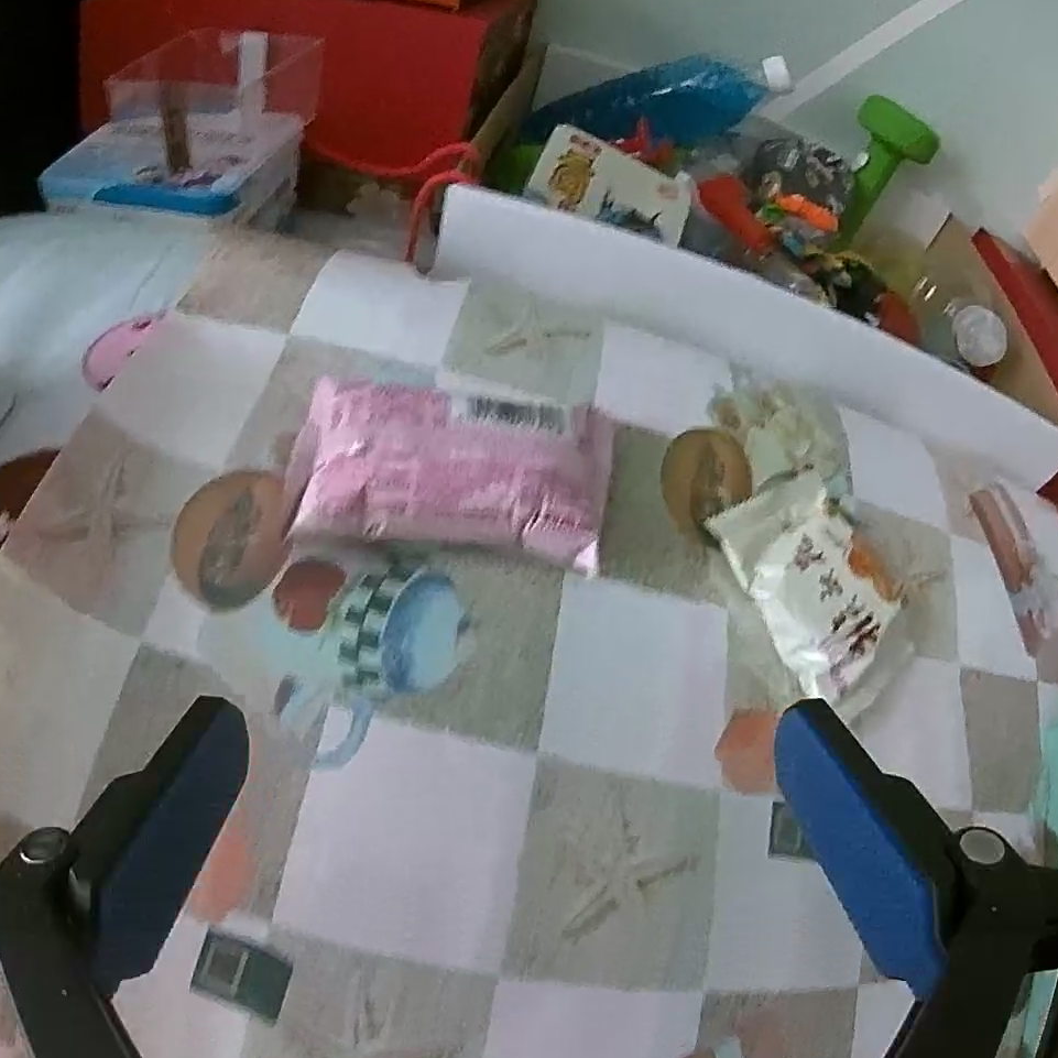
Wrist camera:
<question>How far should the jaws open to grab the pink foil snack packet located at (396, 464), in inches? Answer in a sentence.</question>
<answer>To fit around the pink foil snack packet located at (396, 464), the fingers should spread 1.8 inches.</answer>
